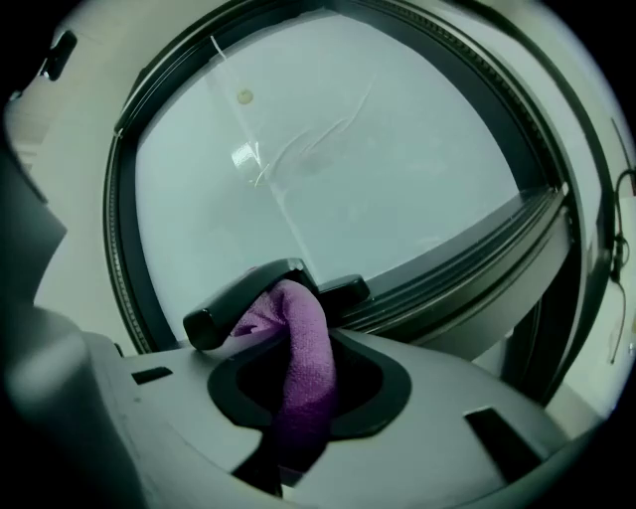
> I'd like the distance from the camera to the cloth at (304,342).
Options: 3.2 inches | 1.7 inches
3.2 inches
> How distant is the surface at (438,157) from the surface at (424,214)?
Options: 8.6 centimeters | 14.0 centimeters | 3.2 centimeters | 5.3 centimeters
8.6 centimeters
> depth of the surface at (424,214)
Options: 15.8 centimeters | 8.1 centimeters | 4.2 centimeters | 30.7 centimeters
15.8 centimeters
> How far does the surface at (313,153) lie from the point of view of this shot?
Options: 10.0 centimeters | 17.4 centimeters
17.4 centimeters
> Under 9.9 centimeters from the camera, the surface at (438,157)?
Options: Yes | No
No
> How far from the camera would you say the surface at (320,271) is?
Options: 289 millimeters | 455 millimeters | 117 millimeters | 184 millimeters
184 millimeters
